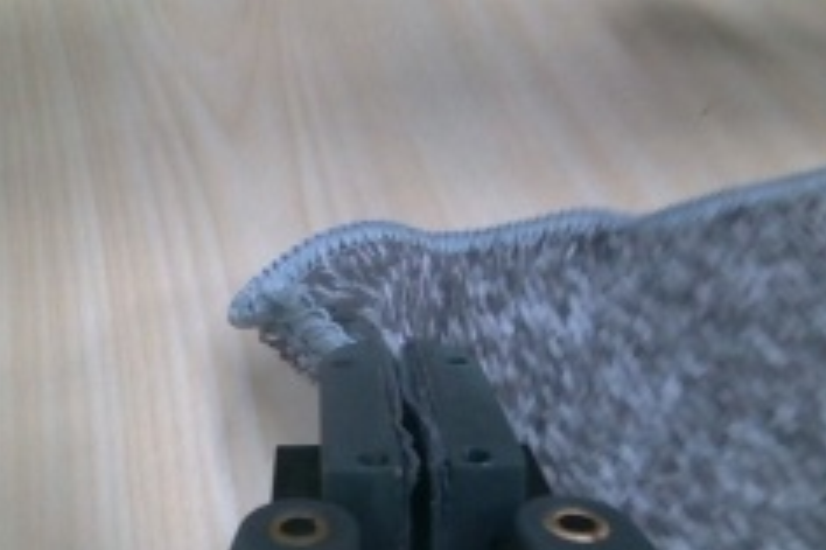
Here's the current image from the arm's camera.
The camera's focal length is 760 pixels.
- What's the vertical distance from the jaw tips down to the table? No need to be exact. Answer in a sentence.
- I'd estimate 17 mm.
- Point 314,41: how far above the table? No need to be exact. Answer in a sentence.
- It's 0 mm up.
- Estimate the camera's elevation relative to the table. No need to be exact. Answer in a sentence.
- It's 116 mm up.
